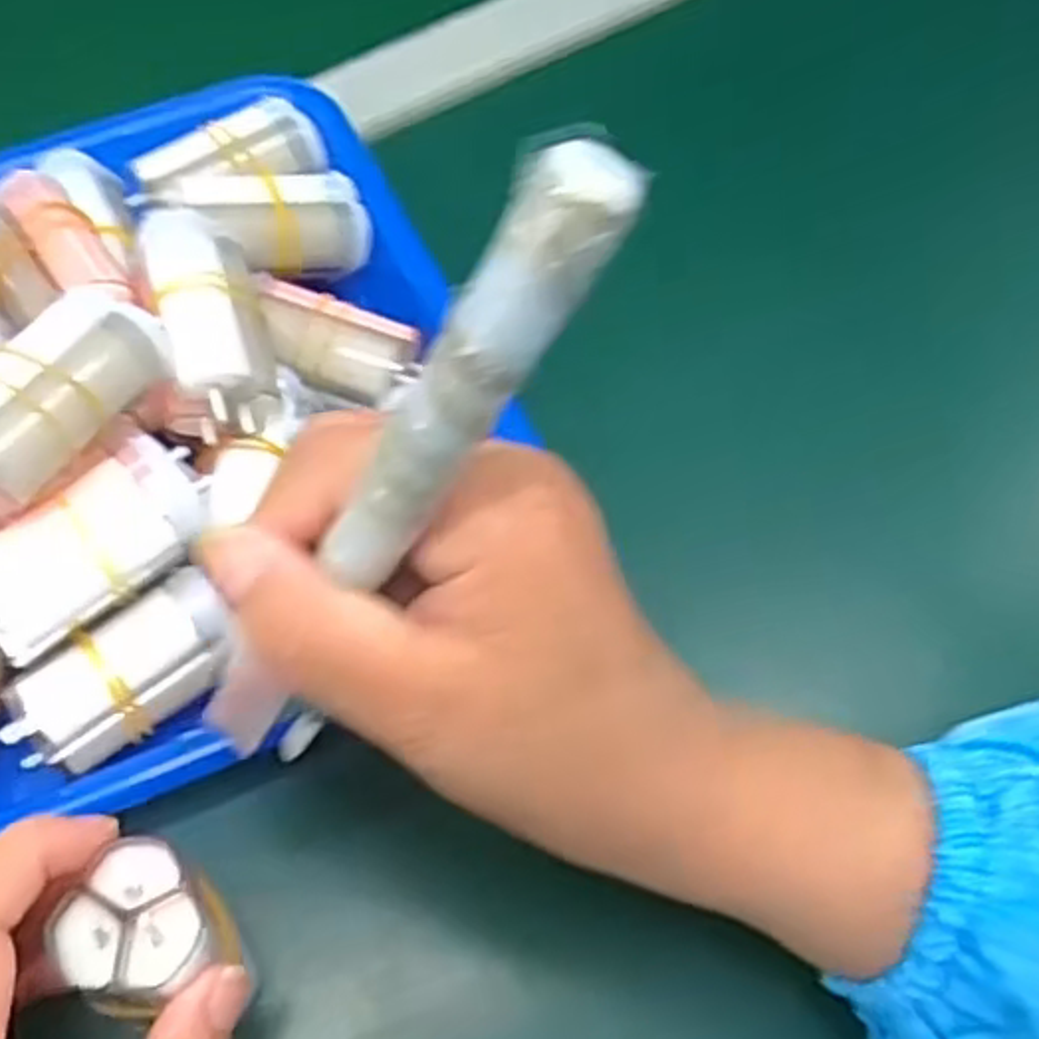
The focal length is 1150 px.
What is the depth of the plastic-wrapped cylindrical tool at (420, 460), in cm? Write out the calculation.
Edge pixels: (606, 143), (237, 750)
Real size across the view ≈ 13.9 cm
Size in pixels = sqrt((606 - 237)^2 + (750 - 143)^2) = 710 px
Depth = focal length * real size / size in pixels = 1150 * 13.9 / 710 = 22.5 cm
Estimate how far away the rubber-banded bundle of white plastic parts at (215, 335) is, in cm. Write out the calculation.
Edge pixels: (180, 208), (244, 435)
Real size across the view ≈ 7.2 cm
Size in pixels = sqrt((244 - 180)^2 + (435 - 208)^2) = 236 px
Depth = focal length * real size / size in pixels = 1150 * 7.2 / 236 = 35.1 cm
